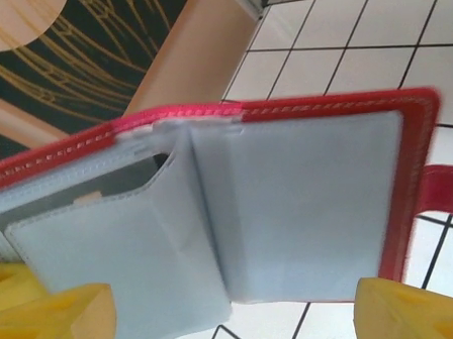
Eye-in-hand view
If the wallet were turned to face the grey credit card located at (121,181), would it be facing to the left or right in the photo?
left
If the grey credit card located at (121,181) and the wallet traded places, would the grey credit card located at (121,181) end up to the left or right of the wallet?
right
